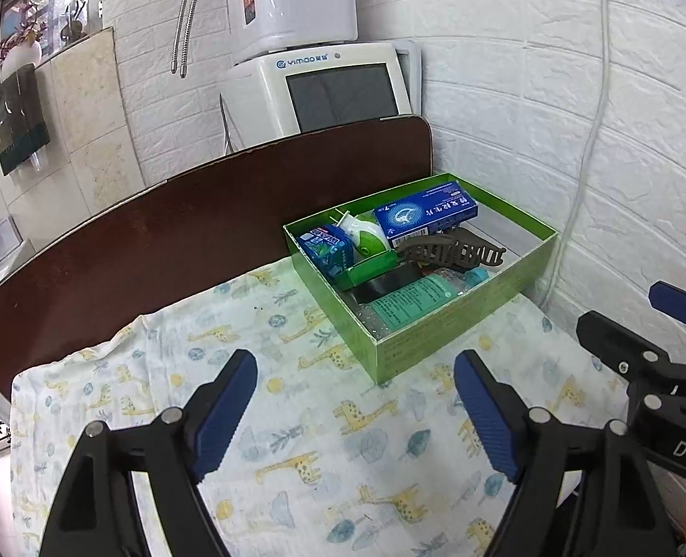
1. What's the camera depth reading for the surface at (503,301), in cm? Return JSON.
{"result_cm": 31.0}
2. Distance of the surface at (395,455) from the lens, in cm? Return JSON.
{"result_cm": 21.2}
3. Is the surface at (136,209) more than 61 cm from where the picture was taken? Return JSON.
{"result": false}
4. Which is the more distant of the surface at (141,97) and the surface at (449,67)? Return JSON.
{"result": "surface at (141,97)"}
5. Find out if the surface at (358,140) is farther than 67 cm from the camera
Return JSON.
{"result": false}
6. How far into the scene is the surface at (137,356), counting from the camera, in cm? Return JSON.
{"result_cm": 30.9}
